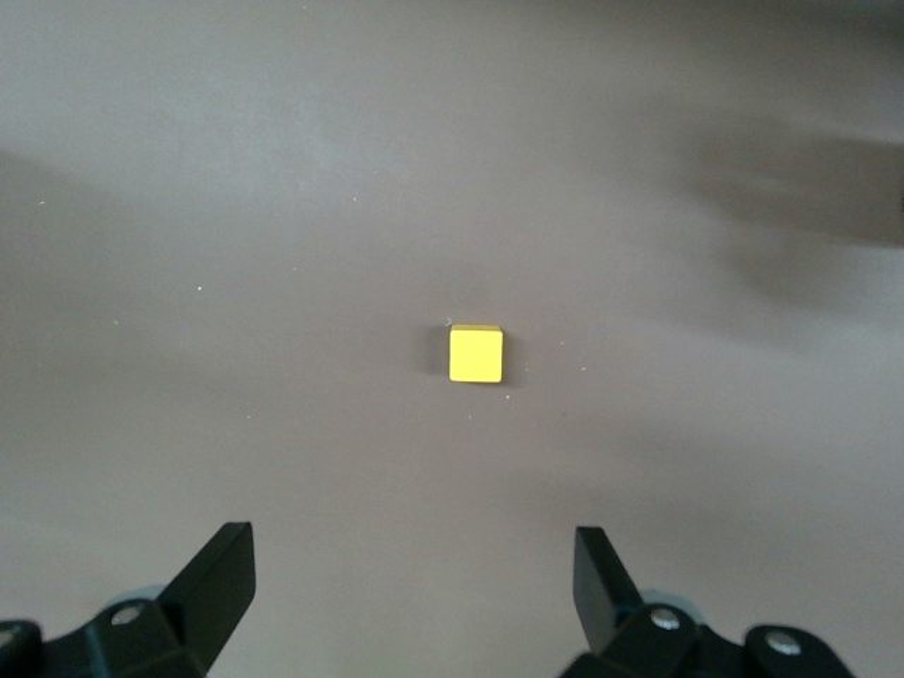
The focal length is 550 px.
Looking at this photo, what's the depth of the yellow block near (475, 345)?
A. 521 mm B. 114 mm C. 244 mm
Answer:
A.
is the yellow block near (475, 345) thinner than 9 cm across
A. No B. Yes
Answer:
B.
